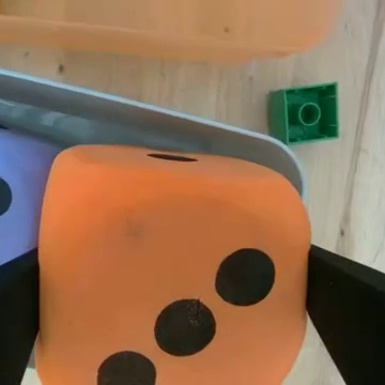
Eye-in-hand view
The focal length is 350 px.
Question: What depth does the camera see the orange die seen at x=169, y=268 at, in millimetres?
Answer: 88 mm, roughly.

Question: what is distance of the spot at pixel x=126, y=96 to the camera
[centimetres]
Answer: The depth is 20.0 cm.

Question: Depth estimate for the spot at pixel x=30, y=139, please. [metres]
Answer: 0.124 m from the camera.

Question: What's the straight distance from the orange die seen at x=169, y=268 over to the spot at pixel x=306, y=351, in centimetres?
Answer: 21.5 cm

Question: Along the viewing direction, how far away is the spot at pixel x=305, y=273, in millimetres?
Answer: That's 99 mm.

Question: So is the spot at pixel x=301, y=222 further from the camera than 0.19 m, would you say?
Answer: No.

